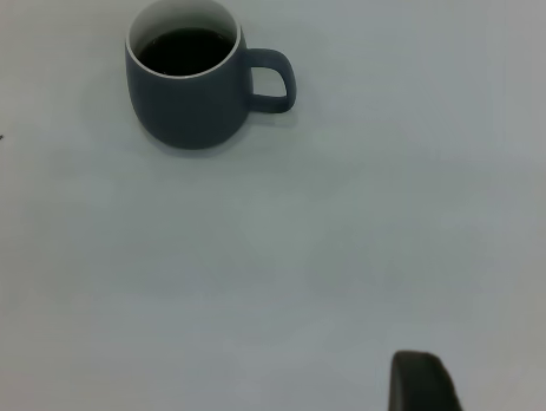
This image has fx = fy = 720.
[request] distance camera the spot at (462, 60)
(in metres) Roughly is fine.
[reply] 0.63
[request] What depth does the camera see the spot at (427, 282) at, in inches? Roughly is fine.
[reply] 21
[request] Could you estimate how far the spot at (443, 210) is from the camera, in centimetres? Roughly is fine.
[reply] 56
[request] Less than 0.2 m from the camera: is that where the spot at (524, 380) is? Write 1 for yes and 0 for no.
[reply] 0
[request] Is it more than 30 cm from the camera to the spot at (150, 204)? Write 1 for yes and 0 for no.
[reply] 1
